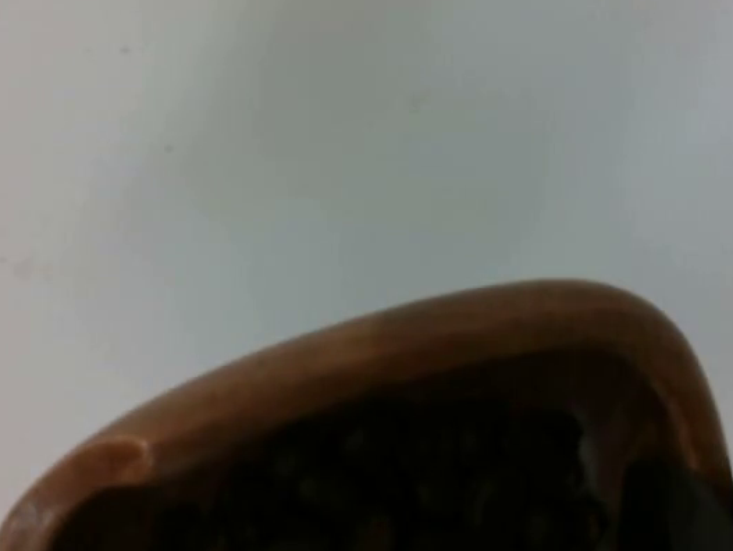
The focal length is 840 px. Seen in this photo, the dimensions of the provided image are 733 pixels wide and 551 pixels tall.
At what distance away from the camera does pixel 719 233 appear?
1.101 ft

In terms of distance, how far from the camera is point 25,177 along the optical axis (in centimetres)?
28.6

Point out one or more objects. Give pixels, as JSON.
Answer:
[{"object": "cup", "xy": [360, 365]}]

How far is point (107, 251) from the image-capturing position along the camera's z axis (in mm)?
289

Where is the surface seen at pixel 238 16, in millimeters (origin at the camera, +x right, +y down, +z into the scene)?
(-45, -92, 304)

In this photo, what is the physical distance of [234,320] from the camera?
295mm

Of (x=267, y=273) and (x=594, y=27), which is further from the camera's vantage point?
(x=594, y=27)

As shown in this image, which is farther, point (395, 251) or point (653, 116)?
point (653, 116)

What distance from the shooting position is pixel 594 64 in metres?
0.331

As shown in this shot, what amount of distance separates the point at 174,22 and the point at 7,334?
0.392 feet

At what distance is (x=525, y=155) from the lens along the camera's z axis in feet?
1.056

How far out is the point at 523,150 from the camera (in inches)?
12.67

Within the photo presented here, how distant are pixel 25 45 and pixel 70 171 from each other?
4.4cm

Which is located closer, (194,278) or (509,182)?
(194,278)

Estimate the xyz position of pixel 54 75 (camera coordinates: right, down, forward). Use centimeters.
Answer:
(-10.4, -6.7, 29.0)

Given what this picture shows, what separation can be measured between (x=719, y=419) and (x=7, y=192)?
272mm

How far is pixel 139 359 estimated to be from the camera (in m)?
0.288
